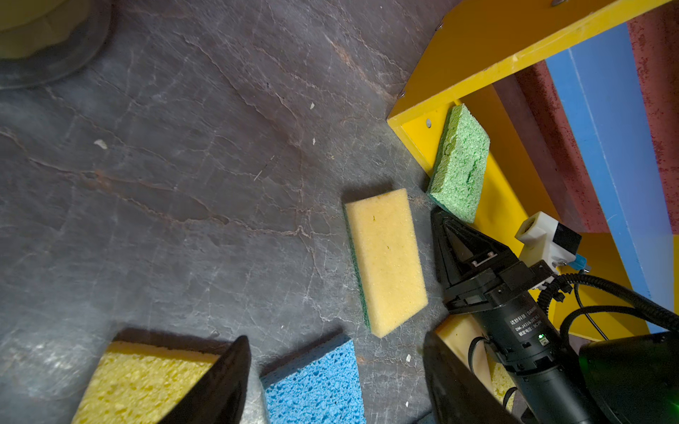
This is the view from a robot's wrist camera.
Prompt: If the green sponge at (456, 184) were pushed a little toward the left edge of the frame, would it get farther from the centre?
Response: No

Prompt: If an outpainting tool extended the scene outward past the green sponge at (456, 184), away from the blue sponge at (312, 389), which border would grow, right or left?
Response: Right

